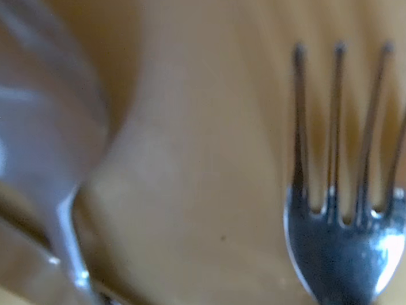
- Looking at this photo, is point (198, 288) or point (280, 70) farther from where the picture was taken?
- Point (198, 288).
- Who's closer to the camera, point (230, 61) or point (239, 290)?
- Point (230, 61).
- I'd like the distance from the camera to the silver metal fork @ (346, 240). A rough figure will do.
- Roughly 7 centimeters.
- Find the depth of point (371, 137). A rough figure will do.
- Roughly 6 centimeters.
